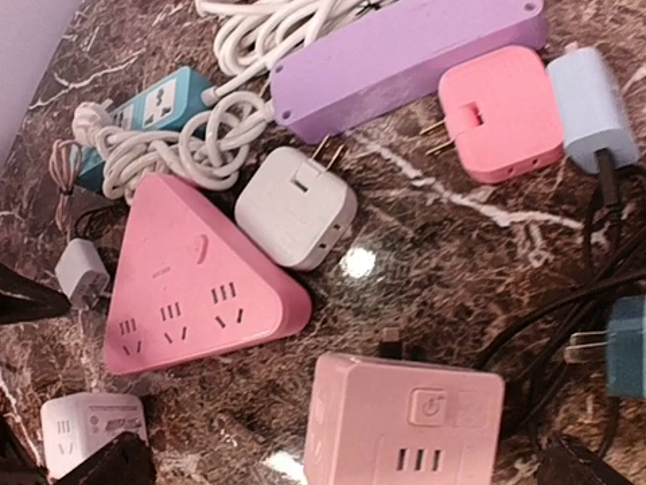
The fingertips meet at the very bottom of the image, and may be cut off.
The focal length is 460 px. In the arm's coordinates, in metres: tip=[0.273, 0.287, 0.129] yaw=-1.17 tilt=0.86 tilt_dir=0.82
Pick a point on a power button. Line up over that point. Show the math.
Power button: pixel (428, 406)
Where the gripper would land: (417, 438)
Offset right in the image ~ 0.003 m
Offset up in the image ~ 0.011 m
Image right, in the arm's axes = (cos(yaw), sin(yaw)) = (cos(-1.17), sin(-1.17)) = (0.390, -0.921)
Image up, in the arm's axes = (-sin(yaw), cos(yaw)) = (0.921, 0.390)
Move = offset right * image right + offset up * image up = 0.003 * (0.390, -0.921) + 0.011 * (0.921, 0.390) = (0.011, 0.002) m
New position = tip + move = (0.273, 0.287) + (0.011, 0.002) = (0.284, 0.289) m
Length of the move = sqrt(0.011**2 + 0.002**2) = 0.011 m
Lined up before moving (within 0.02 m)? 0.011 < 0.02, so yes
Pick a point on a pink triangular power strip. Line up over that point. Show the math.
Pink triangular power strip: pixel (198, 293)
Where the gripper would land: (417, 438)
Offset right in the image ~ -0.130 m
Offset up in the image ~ 0.064 m
Image right, in the arm's axes = (cos(yaw), sin(yaw)) = (cos(-1.17), sin(-1.17)) = (0.390, -0.921)
Image up, in the arm's axes = (-sin(yaw), cos(yaw)) = (0.921, 0.390)
Move = offset right * image right + offset up * image up = -0.130 * (0.390, -0.921) + 0.064 * (0.921, 0.390) = (0.008, 0.145) m
New position = tip + move = (0.273, 0.287) + (0.008, 0.145) = (0.281, 0.432) m
Length of the move = sqrt(0.008**2 + 0.145**2) = 0.145 m
Lined up before moving (within 0.02 m)? 0.145 >= 0.02, so no
